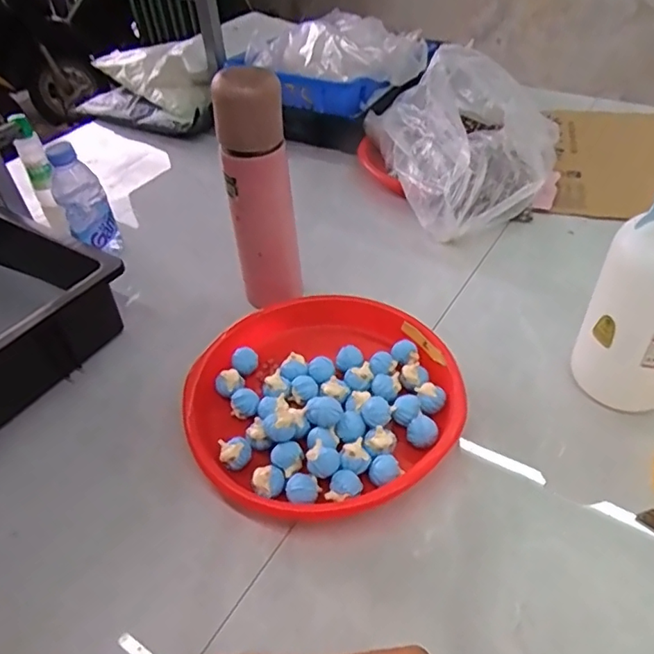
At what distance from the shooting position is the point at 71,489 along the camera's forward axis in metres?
0.50

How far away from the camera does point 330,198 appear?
78.8 centimetres

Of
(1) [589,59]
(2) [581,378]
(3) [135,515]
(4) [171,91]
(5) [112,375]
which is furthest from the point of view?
(1) [589,59]

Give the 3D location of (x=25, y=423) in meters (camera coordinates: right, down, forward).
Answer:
(-0.296, 0.094, 0.546)

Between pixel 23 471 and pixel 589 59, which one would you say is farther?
pixel 589 59

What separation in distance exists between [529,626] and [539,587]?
1.18 inches

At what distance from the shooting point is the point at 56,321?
0.53 meters

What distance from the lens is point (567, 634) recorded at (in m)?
0.39

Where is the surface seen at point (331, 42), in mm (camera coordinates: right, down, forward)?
(7, -454, 887)

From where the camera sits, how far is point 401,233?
2.415 feet

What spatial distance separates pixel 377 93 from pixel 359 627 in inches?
30.30

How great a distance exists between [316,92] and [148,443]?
0.61 meters

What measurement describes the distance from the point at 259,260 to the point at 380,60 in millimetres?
441

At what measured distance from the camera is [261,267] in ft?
2.00

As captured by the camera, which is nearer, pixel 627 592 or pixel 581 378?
pixel 627 592

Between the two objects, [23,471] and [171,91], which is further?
[171,91]

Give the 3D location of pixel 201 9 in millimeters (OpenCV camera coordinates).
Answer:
(-198, -503, 881)

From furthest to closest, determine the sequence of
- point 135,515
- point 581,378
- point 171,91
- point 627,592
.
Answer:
point 171,91 > point 581,378 > point 135,515 > point 627,592

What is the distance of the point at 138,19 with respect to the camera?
2.29 m

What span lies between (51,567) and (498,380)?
17.02 inches

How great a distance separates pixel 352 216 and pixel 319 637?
529 mm

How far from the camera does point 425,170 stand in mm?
730

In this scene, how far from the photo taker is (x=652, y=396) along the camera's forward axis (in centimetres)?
50.3
